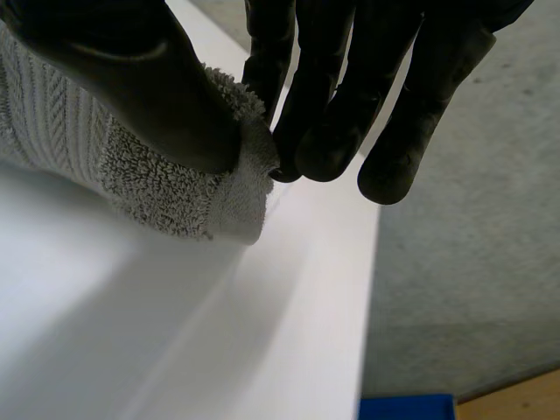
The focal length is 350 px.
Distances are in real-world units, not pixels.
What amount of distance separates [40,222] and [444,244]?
67.3cm

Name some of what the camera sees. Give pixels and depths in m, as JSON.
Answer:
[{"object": "wooden strip", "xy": [517, 402], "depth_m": 0.790}]

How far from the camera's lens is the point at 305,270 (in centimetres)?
30.9

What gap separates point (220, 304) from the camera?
23.2 centimetres

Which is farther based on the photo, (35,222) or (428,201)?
(428,201)

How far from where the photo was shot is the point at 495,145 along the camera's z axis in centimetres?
56.6

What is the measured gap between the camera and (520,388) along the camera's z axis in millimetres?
805

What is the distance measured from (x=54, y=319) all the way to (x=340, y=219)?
31.3 centimetres

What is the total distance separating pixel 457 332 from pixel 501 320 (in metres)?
0.100

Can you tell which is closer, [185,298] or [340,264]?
[185,298]

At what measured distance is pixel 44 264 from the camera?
6.90 inches

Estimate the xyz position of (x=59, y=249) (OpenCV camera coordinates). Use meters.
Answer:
(-0.117, 0.023, 0.184)

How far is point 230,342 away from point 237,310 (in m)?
0.023

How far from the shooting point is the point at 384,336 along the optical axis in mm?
853

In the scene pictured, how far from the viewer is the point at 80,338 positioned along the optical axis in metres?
0.168

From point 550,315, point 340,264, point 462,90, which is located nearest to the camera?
point 340,264

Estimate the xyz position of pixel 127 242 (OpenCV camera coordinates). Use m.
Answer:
(-0.092, 0.022, 0.212)

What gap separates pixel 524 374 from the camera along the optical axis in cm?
78.5
